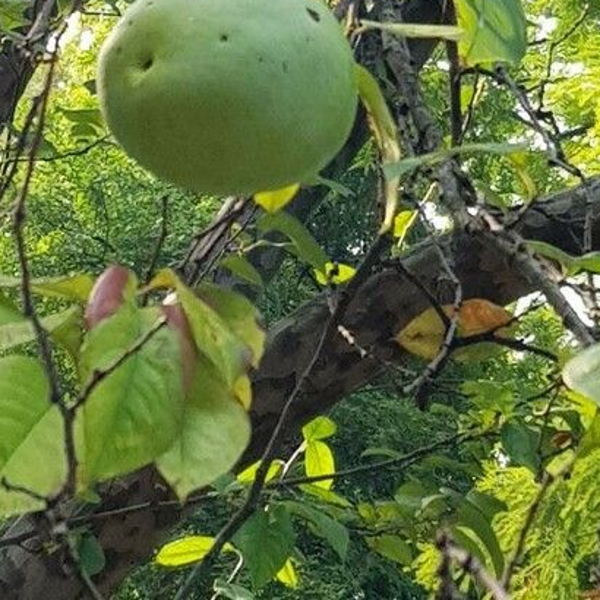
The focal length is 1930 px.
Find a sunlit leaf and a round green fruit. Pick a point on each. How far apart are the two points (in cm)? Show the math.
Sunlit leaf: pixel (129, 392), depth ≈ 64.8 cm
Round green fruit: pixel (229, 82), depth ≈ 72.7 cm
Gap in the image plane ≈ 11.3 cm
Depth gap = 72.7 − 64.8 = 7.9 cm
Distance = √(gap in the image plane² + depth gap²) = √(11.3² + 7.9²) = 13.8 cm
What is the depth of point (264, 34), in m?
0.735
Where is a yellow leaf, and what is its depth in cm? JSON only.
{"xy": [467, 325], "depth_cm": 103.7}
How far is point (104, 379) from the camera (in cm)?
64.5
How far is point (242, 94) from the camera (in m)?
0.728
